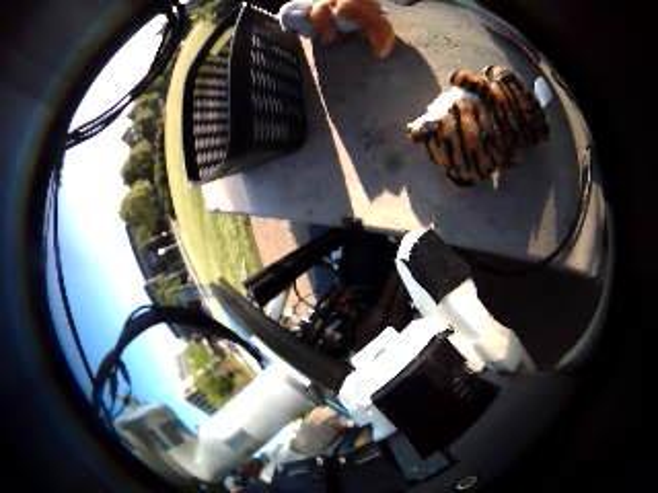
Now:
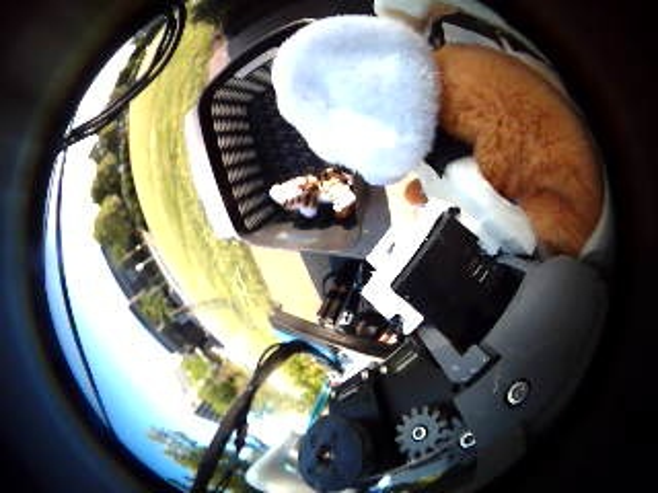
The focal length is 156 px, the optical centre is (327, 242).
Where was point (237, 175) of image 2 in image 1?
[203, 131]
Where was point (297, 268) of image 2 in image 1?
hidden
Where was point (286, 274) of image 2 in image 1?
hidden
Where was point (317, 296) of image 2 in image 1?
[314, 299]
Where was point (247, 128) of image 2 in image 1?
[224, 96]
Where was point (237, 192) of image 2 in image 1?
[199, 144]
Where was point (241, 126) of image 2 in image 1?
[218, 94]
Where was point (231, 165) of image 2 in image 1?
[199, 122]
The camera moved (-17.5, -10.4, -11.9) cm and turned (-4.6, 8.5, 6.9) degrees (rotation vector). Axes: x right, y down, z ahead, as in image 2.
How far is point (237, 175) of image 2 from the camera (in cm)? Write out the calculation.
In image 1: (203, 131)
Lens distortion: too large to triangulate
Depth by eye ≈ 31.4 cm
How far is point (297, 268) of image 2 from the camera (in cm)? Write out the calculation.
In image 1: hidden, so can't triangulate
Depth by eye ≈ 140.7 cm
